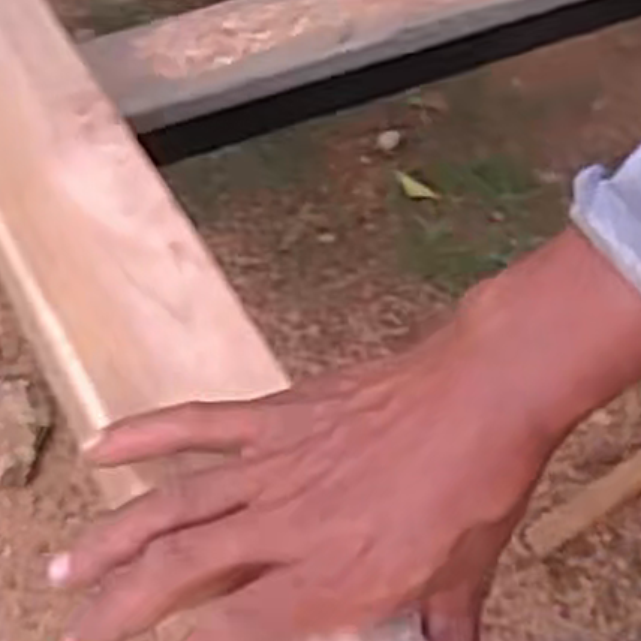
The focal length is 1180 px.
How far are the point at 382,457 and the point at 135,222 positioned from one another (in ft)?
0.582

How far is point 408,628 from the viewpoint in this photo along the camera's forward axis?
16.37 inches

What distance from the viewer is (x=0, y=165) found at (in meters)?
0.537

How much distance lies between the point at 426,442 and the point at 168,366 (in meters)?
0.121

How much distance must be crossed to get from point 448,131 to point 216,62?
110.0cm

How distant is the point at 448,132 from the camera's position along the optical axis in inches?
71.83

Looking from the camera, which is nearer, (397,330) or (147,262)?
(147,262)

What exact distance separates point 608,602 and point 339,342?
456 mm

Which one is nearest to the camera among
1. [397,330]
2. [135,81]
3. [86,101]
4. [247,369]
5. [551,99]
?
[247,369]

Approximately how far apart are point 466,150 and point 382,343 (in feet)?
1.378

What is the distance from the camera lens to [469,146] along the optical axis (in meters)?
1.833

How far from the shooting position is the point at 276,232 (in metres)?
1.672

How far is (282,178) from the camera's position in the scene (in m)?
1.710

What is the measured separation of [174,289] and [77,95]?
0.134m

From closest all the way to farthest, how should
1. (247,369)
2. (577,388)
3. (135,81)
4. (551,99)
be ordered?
(577,388), (247,369), (135,81), (551,99)

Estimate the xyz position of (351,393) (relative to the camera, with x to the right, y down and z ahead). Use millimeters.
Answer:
(11, 25, 424)

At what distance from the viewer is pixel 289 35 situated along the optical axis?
0.777m

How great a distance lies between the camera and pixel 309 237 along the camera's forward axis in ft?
5.499

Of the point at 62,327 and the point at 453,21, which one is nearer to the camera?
the point at 62,327

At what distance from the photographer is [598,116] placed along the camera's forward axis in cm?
181.5

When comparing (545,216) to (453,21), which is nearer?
(453,21)

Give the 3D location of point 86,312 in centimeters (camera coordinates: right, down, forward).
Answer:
(-9.6, -0.3, 48.3)

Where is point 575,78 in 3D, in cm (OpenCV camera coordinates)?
(38.7, -36.7, 179.3)
